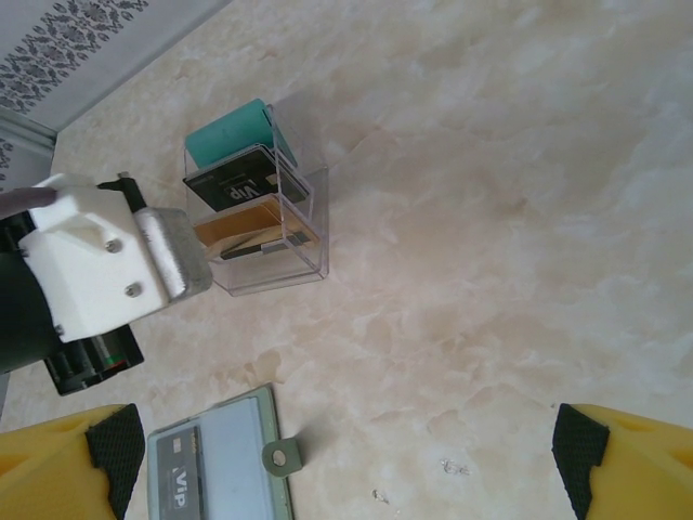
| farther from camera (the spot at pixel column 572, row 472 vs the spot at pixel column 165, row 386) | the spot at pixel column 165, row 386 |
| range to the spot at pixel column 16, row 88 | 26.9 inches |
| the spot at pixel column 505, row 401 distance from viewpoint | 9.1 inches |
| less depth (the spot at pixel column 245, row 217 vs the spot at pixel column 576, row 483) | the spot at pixel column 576, row 483 |
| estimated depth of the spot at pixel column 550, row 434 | 8.4 inches |
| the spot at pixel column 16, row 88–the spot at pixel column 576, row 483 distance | 35.3 inches |
